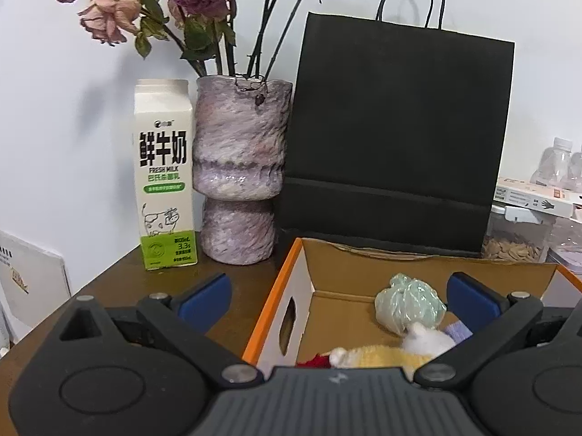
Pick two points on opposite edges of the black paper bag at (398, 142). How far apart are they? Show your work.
Real size ≈ 25.4 cm
Opposite edges: (287, 127), (500, 156)
Apparent size = √((500 - 287)² + (156 - 127)²) = 215 px
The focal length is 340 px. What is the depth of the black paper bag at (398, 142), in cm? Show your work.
Distance from the camera = focal length · real size / apparent size = 340 · 25.4 / 215 = 40.2 cm
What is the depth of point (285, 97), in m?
0.39
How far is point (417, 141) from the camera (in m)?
0.38
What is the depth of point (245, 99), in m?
0.36
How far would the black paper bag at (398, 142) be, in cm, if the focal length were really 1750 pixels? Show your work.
Distance from the camera = focal length · real size / apparent size = 1750 · 25.4 / 215 = 206.7 cm
